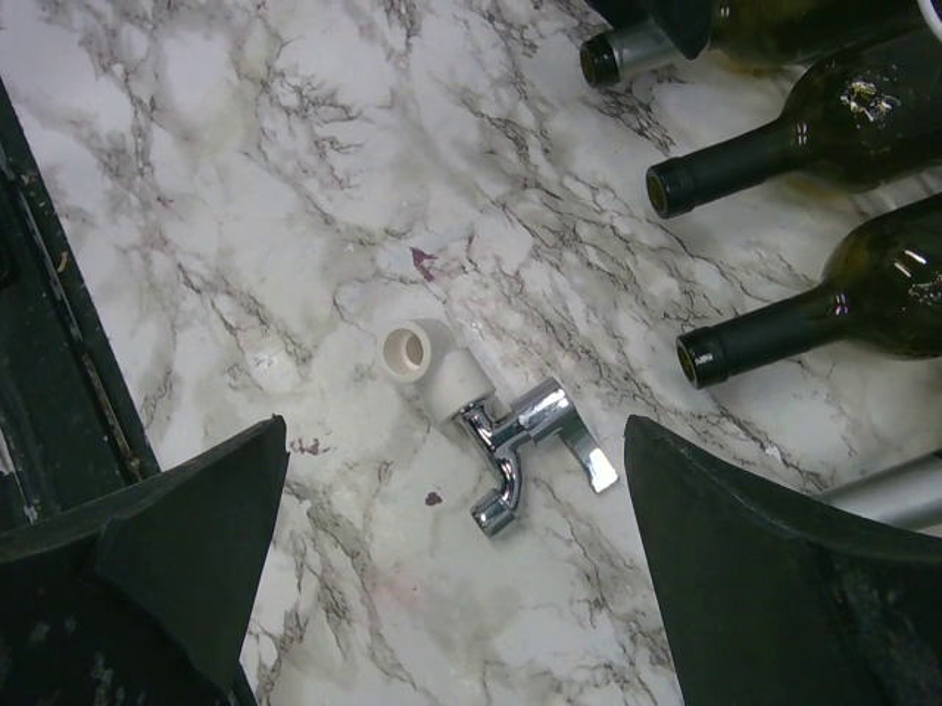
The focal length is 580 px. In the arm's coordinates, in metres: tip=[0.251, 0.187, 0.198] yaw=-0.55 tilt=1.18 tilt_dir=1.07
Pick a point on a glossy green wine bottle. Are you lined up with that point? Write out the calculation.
Glossy green wine bottle: pixel (877, 294)
Spot straight below the gripper: (506, 488)
Error right in the image ≈ 0.179 m
Error up in the image ≈ 0.078 m
Image right, in the arm's axes = (cos(yaw), sin(yaw)) = (cos(-0.55), sin(-0.55)) = (0.853, -0.523)
Image up, in the arm's axes = (-sin(yaw), cos(yaw)) = (0.523, 0.853)
Move = error right × image right + error up × image up = 0.179 × (0.853, -0.523) + 0.078 × (0.523, 0.853) = (0.193, -0.027) m
New position = tip + move = (0.251, 0.187) + (0.193, -0.027) = (0.444, 0.160) m
Length of the move = √(0.193² + (-0.027)²) = 0.195 m
Lined up (within 0.02 m)? 0.195 ≥ 0.02, so no
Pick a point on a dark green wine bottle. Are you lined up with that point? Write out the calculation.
Dark green wine bottle: pixel (760, 33)
Spot straight below the gripper: (506, 488)
Error right in the image ≈ 0.155 m
Error up in the image ≈ 0.241 m
Image right, in the arm's axes = (cos(yaw), sin(yaw)) = (cos(-0.55), sin(-0.55)) = (0.853, -0.523)
Image up, in the arm's axes = (-sin(yaw), cos(yaw)) = (0.523, 0.853)
Move = error right × image right + error up × image up = 0.155 × (0.853, -0.523) + 0.241 × (0.523, 0.853) = (0.258, 0.125) m
New position = tip + move = (0.251, 0.187) + (0.258, 0.125) = (0.509, 0.312) m
Length of the move = √(0.258² + 0.125²) = 0.287 m
Lined up (within 0.02 m)? 0.287 ≥ 0.02, so no
